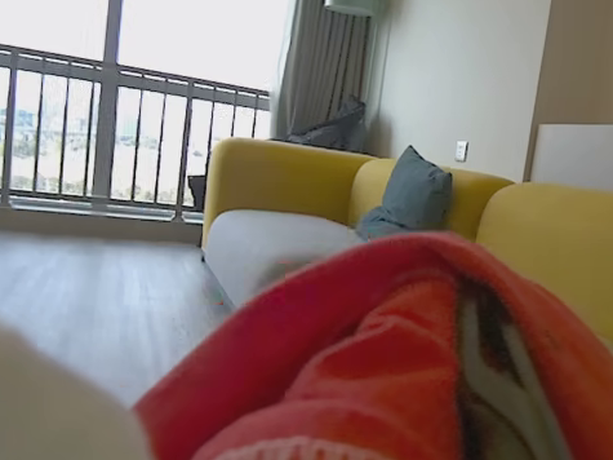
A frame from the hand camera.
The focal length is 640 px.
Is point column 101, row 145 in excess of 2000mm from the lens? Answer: yes
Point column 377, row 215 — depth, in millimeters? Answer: 2161mm
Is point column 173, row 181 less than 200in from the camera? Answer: yes
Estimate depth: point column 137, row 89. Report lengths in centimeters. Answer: 367.9cm
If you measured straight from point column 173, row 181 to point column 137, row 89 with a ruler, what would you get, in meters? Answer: 0.527m
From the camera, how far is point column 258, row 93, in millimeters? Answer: 3793mm
